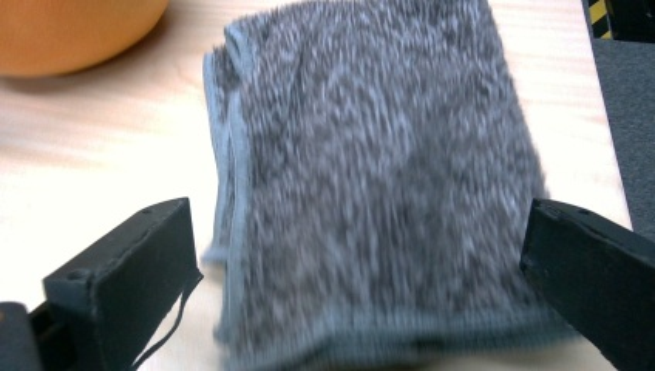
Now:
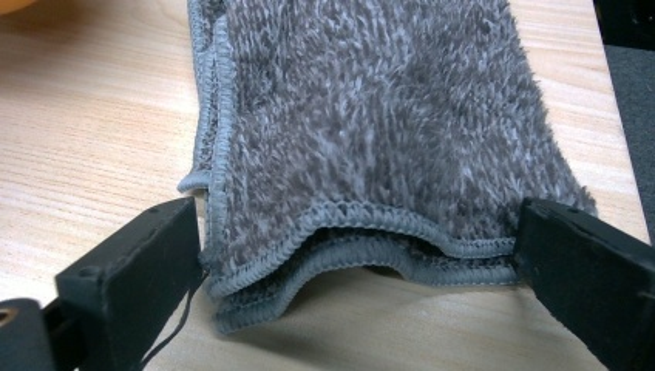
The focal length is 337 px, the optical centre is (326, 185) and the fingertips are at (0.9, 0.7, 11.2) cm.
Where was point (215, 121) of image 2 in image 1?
[232, 195]
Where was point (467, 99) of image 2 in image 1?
[468, 166]
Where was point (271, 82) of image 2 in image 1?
[282, 155]
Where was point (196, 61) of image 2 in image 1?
[213, 130]
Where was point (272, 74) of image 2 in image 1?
[284, 147]
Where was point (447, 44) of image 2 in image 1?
[447, 112]
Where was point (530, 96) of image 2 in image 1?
[528, 162]
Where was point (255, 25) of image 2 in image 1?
[266, 103]
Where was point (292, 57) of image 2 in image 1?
[302, 134]
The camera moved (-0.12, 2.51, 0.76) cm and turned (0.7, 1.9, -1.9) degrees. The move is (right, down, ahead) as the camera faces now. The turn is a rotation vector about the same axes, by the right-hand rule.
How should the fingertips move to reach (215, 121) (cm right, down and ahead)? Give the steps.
Same point in image 1: (232, 195)
Lens distortion: small
Without the rotation = (232, 195) rotated by (-0.7, -1.9, 1.9) degrees = (219, 196)
Parallax in y = 196 - 121 = 75 px
Pixels from centre = 196 - 185 = 11 px
Depth = (focal length * move down - pixels from centre * move ahead) / parallax = (337 * 2.51 - 11 * 0.76) / 75 = (845.87 - 8.36) / 75 = 837.51 / 75 = 11.2 cm
Right of the camera = (x - centre x) * depth / focal length = (215 - 326) * 11.2 / 337 = -3.7 cm
Down from the camera = (y - centre y) * depth / focal length = (121 - 185) * 11.2 / 337 = -2.1 cm
From the fingertips = (right, down, depth) - fingertips = (-3.7, -2.1, 11.2) - (0.9, 0.7, 11.2) = (-4.6, -2.8, 0.0) cm
Is that point where the fingertips would close? no
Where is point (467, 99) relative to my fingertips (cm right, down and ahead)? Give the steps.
Same point in image 1: (468, 166)
Lens distortion: small
Without the rotation = (468, 166) rotated by (-0.7, -1.9, 1.9) degrees = (455, 175)
Parallax in y = 175 - 99 = 76 px
Pixels from centre = 175 - 185 = -10 px
Depth = (focal length * move down - pixels from centre * move ahead) / parallax = (337 * 2.51 - (-10) * 0.76) / 76 = (845.87 - (-7.6)) / 76 = 853.47 / 76 = 11.2 cm
Right of the camera = (x - centre x) * depth / focal length = (467 - 326) * 11.2 / 337 = 4.7 cm
Down from the camera = (y - centre y) * depth / focal length = (99 - 185) * 11.2 / 337 = -2.9 cm
From the fingertips = (right, down, depth) - fingertips = (4.7, -2.9, 11.2) - (0.9, 0.7, 11.2) = (3.8, -3.6, 0.0) cm
Is that point where the fingertips would close? no
